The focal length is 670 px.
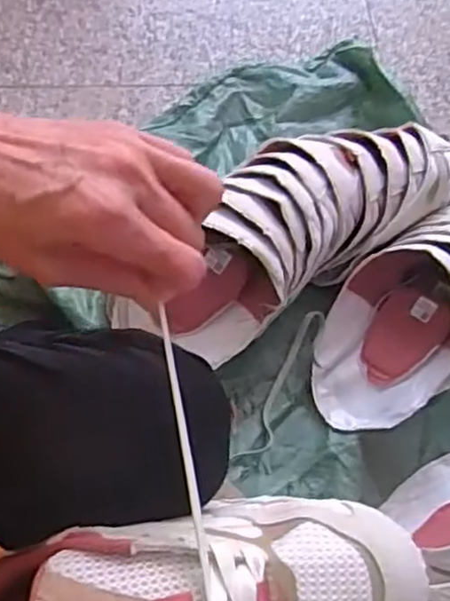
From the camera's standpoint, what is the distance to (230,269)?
2.314 feet

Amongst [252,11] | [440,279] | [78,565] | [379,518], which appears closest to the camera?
[78,565]

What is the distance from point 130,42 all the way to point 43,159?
0.66 meters

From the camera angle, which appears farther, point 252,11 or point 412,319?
point 252,11

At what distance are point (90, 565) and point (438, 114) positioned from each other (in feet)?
2.54

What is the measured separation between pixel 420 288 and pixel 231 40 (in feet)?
1.35

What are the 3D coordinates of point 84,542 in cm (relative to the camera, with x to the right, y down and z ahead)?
(-6.7, 11.5, 31.3)

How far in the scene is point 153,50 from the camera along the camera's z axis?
33.87 inches

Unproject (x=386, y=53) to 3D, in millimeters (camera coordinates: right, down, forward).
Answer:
(216, -331, 906)

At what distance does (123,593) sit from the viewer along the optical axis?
0.30m

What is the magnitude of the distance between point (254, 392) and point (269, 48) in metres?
0.46

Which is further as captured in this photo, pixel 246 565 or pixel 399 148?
pixel 399 148

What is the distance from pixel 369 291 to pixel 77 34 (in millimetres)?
495

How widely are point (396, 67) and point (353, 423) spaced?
1.602 ft

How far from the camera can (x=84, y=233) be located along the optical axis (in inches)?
10.41

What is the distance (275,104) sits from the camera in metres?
0.83

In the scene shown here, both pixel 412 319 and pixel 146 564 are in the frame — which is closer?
pixel 146 564

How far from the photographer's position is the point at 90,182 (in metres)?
0.26

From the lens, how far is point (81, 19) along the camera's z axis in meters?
0.86

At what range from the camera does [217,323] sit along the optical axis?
70.1 centimetres

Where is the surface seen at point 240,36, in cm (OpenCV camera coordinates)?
(2.1, -34.7, 88.3)

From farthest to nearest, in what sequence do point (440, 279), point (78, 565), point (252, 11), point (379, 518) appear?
point (252, 11) > point (440, 279) > point (379, 518) > point (78, 565)

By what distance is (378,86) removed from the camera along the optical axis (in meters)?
0.83
